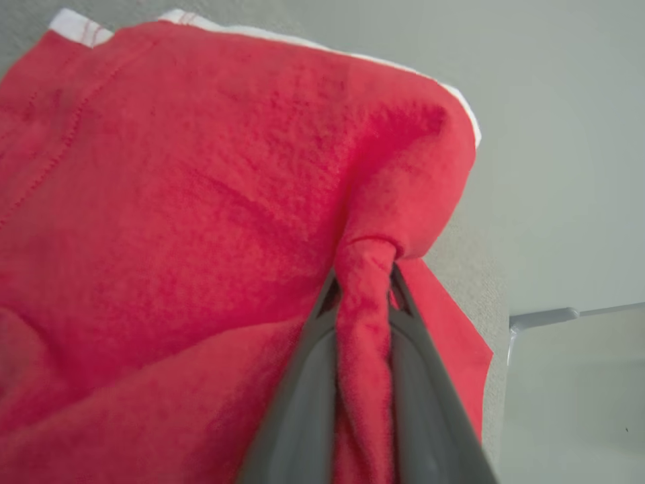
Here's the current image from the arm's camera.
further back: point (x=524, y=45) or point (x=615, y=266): point (x=615, y=266)
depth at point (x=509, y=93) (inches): 18.3
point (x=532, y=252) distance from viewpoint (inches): 25.4
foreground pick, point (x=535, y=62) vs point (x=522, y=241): point (x=535, y=62)
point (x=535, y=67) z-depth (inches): 16.8
